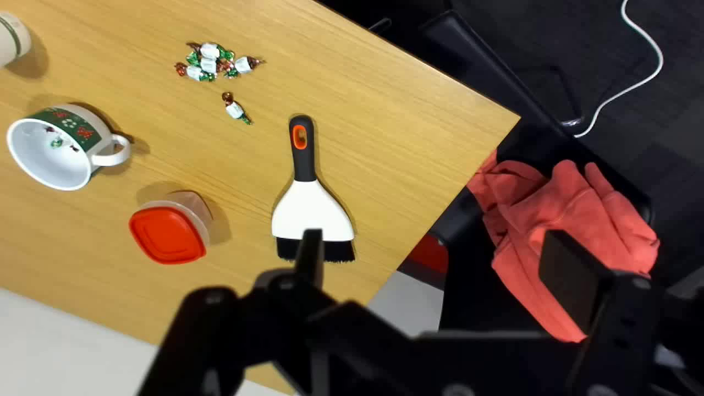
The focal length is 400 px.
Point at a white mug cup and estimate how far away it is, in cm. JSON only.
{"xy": [77, 127], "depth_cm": 59.2}
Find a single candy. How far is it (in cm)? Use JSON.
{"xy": [234, 110], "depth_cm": 60.5}
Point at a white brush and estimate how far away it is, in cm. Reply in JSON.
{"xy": [311, 211], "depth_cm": 70.0}
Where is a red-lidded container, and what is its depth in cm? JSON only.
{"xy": [167, 235], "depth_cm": 68.2}
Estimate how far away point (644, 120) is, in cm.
134.1
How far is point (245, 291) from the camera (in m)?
0.86
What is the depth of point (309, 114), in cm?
60.4
